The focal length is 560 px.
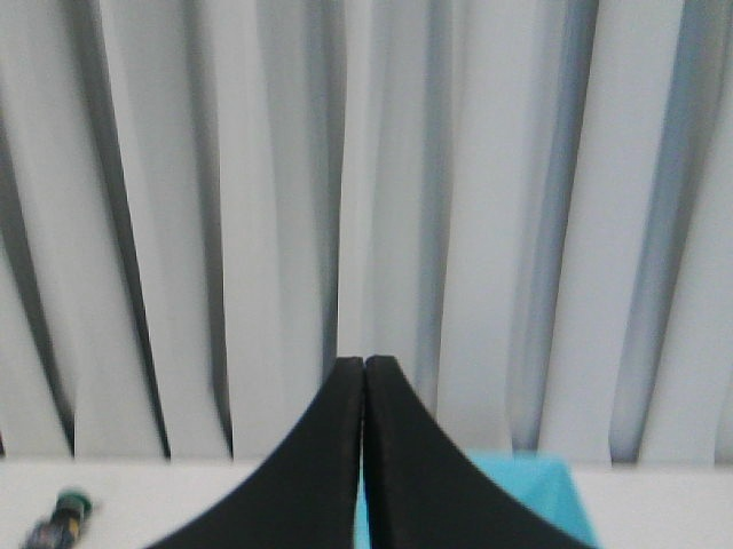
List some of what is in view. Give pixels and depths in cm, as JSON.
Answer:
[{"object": "box", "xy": [550, 493], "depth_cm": 54.2}]

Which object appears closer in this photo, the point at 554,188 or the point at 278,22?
the point at 278,22

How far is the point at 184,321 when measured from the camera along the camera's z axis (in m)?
0.62

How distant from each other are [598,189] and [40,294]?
24.11 inches

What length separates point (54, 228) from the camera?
1.908 ft

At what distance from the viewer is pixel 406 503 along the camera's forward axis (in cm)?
6.5

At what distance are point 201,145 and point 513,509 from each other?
0.57 metres

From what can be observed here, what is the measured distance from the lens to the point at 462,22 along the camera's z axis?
527 mm

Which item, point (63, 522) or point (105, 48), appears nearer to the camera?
point (105, 48)

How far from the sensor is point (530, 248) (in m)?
0.58

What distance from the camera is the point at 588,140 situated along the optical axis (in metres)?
0.53

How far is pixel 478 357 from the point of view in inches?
24.47

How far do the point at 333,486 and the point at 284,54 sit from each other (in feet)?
1.69

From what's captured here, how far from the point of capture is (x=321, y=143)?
0.57m

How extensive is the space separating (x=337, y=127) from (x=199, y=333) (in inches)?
10.88

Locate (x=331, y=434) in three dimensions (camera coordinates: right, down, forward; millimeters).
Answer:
(-5, 25, 83)

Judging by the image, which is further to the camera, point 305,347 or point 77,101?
point 305,347

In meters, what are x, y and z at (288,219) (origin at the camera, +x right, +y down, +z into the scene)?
(-0.076, -0.043, 0.576)
